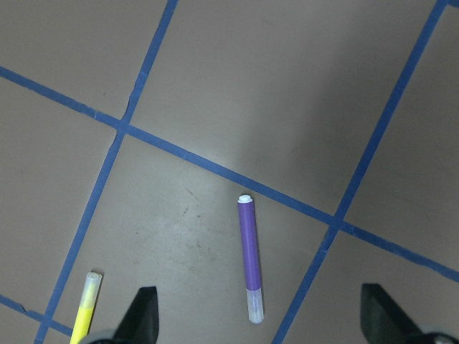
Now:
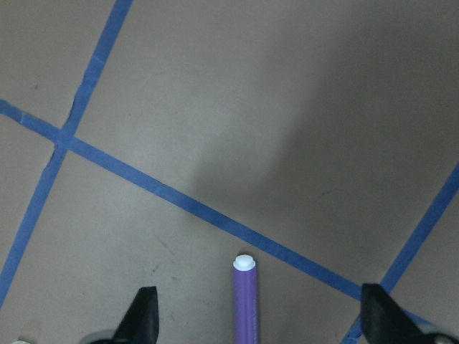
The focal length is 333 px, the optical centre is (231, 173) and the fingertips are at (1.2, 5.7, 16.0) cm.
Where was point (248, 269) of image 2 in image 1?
[247, 202]
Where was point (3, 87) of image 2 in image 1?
[82, 96]
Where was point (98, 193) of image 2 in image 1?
[146, 161]
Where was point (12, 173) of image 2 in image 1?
[89, 151]
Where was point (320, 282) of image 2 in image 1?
[297, 211]
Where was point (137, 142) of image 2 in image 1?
[170, 125]
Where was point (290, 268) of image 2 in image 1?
[275, 202]
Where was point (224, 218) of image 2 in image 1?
[230, 171]
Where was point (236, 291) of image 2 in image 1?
[240, 219]
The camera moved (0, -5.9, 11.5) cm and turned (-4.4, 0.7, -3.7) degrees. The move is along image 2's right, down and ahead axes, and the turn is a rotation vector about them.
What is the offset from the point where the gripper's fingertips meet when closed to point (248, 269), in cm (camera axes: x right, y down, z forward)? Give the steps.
In image 1: (247, 202)
Lens distortion: small
With the camera's turn undone = (247, 202) rotated by (4.4, -0.7, 3.7) degrees = (242, 177)
Parallax in y = 177 - 269 = -92 px
Pixels from centre = 177 - 173 = 4 px
Depth = (focal length × move down - pixels from centre × move ahead) / parallax = (333 × (-5.9) - 4 × 11.5) / (-92) = (-1964.7 - 46) / (-92) = -2010.7 / (-92) = 21.9 cm
Right of the camera = (x - centre x) × depth / focal length = (248 - 231) × 21.9 / 333 = 1.1 cm
Down from the camera = (y - centre y) × depth / focal length = (269 - 173) × 21.9 / 333 = 6.3 cm
Offset = (right, down, depth) - fingertips = (1.1, 6.3, 21.9) - (1.2, 5.7, 16.0) = (-0.1, 0.6, 5.9) cm
Between the fingers? no
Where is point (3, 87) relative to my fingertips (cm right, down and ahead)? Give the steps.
In image 1: (82, 96)
Lens distortion: small
With the camera's turn undone = (82, 96) rotated by (4.4, -0.7, 3.7) degrees = (80, 58)
Parallax in x = 80 - 3 = 77 px
Pixels from centre = 80 - 231 = -151 px
Depth = (focal length × move right - pixels from centre × move ahead) / parallax = (333 × 0 - (-151) × 11.5) / 77 = (0 - (-1736.5)) / 77 = 1736.5 / 77 = 22.6 cm
Right of the camera = (x - centre x) × depth / focal length = (3 - 231) × 22.6 / 333 = -15.5 cm
Down from the camera = (y - centre y) × depth / focal length = (87 - 173) × 22.6 / 333 = -5.8 cm
Offset = (right, down, depth) - fingertips = (-15.5, -5.8, 22.6) - (1.2, 5.7, 16.0) = (-16.7, -11.5, 6.6) cm
Between the fingers? no
